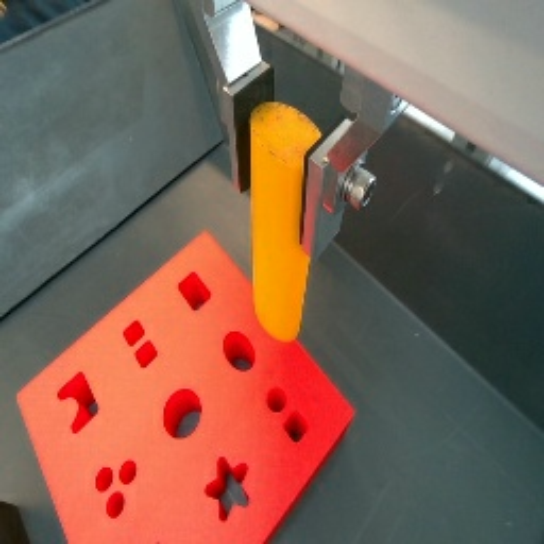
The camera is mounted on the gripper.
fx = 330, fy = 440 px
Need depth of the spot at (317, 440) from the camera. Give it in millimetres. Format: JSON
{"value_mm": 293}

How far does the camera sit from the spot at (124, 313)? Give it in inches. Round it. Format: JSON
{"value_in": 14}

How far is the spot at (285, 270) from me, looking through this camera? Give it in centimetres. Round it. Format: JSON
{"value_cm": 16}

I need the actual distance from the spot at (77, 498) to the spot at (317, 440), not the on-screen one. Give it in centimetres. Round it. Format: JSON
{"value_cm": 21}

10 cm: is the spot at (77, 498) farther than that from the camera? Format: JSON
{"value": true}

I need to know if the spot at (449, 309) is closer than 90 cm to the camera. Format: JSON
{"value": true}

